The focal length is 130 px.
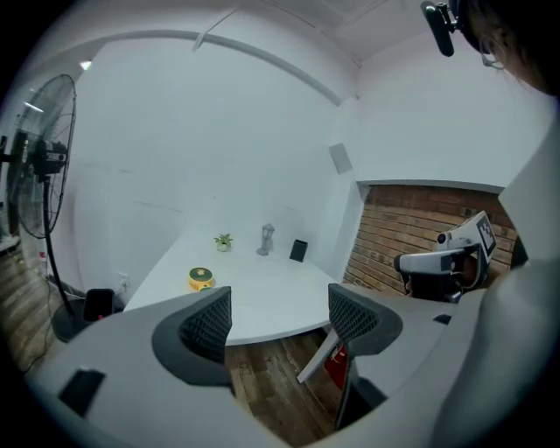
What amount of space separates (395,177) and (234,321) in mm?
1045

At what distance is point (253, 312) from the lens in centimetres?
30.3

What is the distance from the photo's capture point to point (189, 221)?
25.05 inches

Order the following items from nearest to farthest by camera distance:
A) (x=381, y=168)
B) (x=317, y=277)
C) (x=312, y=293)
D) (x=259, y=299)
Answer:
1. (x=259, y=299)
2. (x=312, y=293)
3. (x=317, y=277)
4. (x=381, y=168)

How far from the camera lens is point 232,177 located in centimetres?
69.4

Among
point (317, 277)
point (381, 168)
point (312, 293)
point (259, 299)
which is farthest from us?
point (381, 168)

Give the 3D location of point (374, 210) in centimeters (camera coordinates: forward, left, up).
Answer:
(88.0, -70.5, 9.1)

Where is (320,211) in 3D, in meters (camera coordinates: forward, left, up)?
(0.987, -0.305, 0.086)

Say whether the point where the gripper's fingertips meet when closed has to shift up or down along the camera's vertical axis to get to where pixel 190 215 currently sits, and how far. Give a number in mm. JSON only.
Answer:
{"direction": "up", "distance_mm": 90}

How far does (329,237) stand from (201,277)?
34.52 inches

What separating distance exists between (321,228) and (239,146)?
0.817 m

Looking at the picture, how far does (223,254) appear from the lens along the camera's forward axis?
60.7cm

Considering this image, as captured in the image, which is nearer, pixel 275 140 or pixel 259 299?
pixel 259 299

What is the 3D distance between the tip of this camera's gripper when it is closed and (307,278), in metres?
0.539

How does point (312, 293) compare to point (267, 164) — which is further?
point (267, 164)

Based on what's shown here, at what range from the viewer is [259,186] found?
0.767 m

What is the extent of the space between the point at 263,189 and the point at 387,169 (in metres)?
0.820

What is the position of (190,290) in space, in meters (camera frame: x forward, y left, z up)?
(0.304, 0.255, -0.193)

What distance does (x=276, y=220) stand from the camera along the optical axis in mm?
849

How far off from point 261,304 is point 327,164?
3.301 feet

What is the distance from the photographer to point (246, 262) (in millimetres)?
602

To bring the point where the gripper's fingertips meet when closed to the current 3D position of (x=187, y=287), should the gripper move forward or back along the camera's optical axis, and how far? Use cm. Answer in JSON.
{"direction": "forward", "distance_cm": 20.3}

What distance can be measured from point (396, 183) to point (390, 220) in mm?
250

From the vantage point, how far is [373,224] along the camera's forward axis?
0.869 metres

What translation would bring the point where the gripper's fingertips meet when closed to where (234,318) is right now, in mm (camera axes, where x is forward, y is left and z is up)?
(157, 120, -177)

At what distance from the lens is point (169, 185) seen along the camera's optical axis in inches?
22.02
